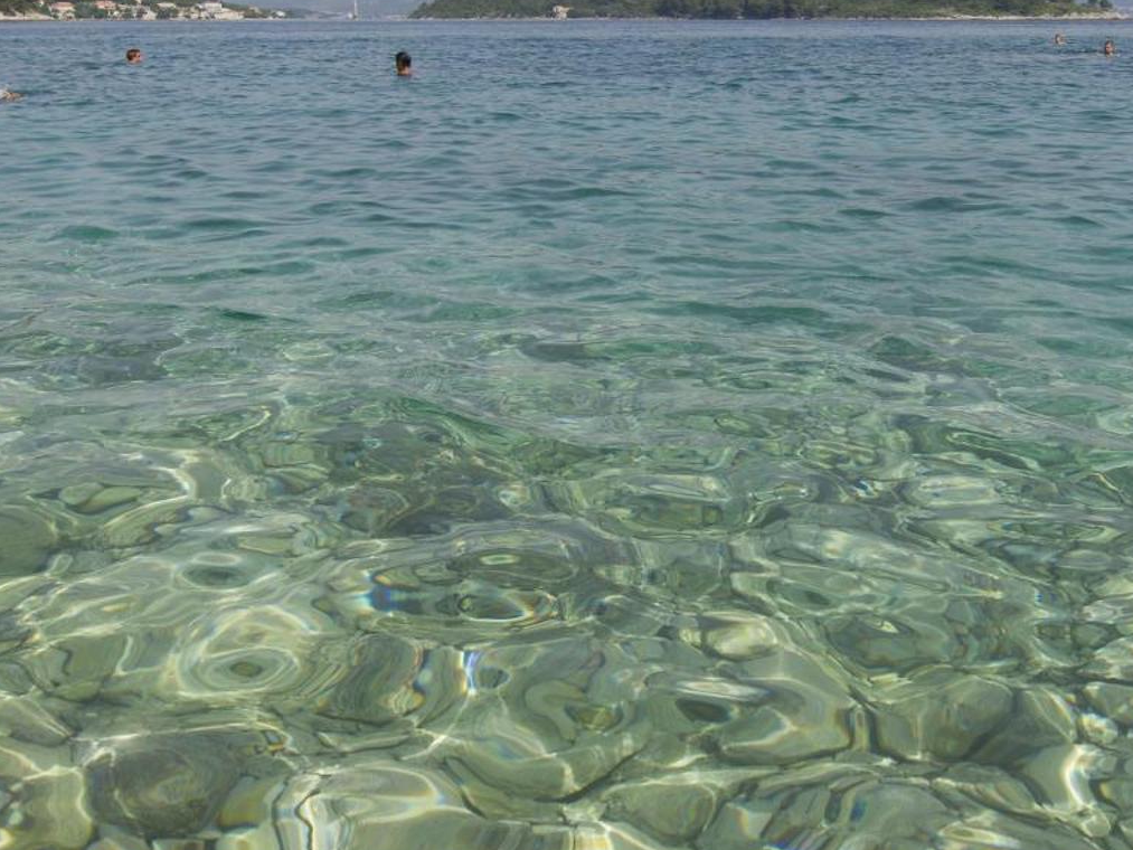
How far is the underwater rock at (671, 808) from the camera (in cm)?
349.2
